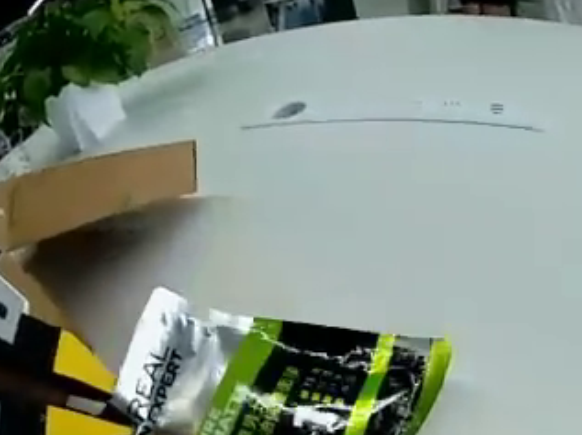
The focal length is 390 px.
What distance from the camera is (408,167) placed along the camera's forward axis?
10.55 inches

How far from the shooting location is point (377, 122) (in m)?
0.344

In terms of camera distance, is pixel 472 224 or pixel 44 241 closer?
pixel 472 224

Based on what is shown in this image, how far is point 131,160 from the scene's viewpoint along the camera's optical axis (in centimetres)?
23.6

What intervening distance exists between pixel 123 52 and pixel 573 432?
74.7cm

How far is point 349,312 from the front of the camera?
181 millimetres

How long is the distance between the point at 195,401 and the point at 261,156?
0.235 metres

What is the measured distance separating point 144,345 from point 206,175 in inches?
8.07

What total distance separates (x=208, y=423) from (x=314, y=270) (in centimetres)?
10.0

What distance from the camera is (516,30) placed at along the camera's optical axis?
58.0 cm

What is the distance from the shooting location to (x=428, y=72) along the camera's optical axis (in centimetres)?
43.2

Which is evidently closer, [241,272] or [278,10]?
[241,272]

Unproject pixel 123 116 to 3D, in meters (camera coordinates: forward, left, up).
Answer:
(0.713, 0.337, 0.213)

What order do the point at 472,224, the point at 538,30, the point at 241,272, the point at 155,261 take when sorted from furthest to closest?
the point at 538,30
the point at 155,261
the point at 241,272
the point at 472,224

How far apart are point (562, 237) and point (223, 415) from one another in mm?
196

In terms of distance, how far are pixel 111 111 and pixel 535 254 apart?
2.385ft

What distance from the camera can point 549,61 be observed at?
0.413m

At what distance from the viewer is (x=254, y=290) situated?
214 millimetres

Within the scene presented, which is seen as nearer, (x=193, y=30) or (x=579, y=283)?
(x=579, y=283)

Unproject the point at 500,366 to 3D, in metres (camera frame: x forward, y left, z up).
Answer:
(0.133, -0.085, -0.059)

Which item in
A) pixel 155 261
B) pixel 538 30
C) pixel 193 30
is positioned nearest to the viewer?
pixel 155 261

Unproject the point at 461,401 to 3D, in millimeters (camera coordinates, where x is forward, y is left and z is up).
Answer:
(128, -65, -71)

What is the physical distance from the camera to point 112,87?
66.4 centimetres
